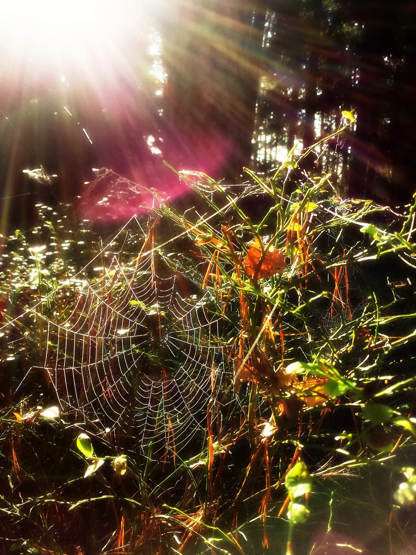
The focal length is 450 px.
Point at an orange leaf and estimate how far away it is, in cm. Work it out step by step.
Position in the image: (267, 263)
Opposite edges: (244, 258), (285, 264)
Size in pixels = √((285 - 244)² + (264 - 258)²) = 41 px
Real size ≈ 4.3 cm
Depth = focal length × real size / size in pixels = 450 × 4.3 / 41 = 47.2 cm
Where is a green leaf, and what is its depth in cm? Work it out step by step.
Position in the image: (305, 368)
Opposite edges: (286, 367), (324, 371)
Size in pixels = √((324 - 286)² + (371 - 367)²) = 38 px
Real size ≈ 3.0 cm
Depth = focal length × real size / size in pixels = 450 × 3.0 / 38 = 35.5 cm
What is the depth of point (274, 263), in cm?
46.3
